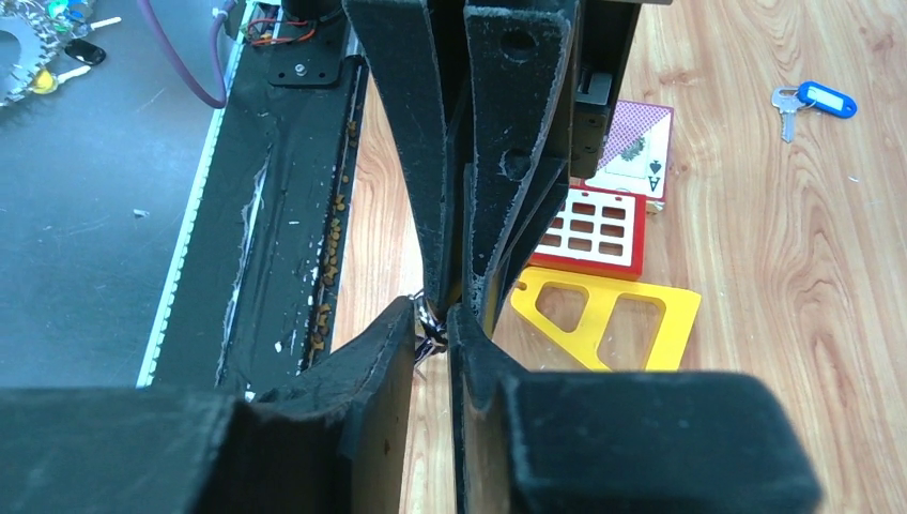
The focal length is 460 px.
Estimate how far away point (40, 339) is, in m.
0.373
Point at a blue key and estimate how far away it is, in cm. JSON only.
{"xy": [820, 96], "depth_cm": 38.3}
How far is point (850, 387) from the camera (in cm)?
31.4
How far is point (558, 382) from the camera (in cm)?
3.4
